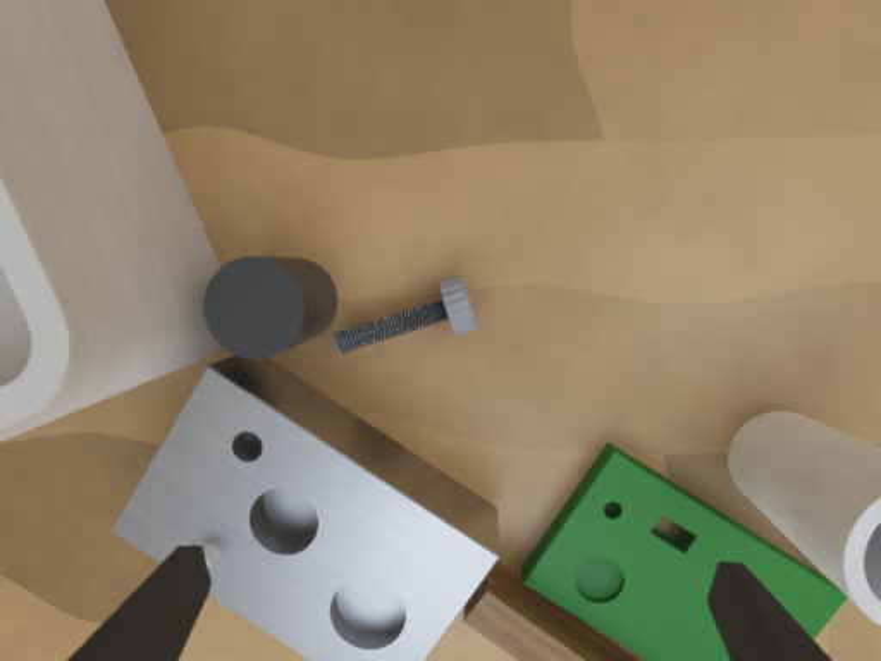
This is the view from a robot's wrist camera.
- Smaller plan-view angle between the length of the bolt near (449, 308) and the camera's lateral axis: 18 deg
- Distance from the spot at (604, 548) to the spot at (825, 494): 7.4 centimeters
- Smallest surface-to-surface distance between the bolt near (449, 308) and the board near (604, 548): 6.2 centimeters
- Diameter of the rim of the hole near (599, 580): 1.7 centimeters
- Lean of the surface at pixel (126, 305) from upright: 0 deg
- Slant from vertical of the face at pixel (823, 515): 2 deg
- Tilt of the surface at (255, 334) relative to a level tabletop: 0 deg
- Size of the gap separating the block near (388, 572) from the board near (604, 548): 1.9 centimeters
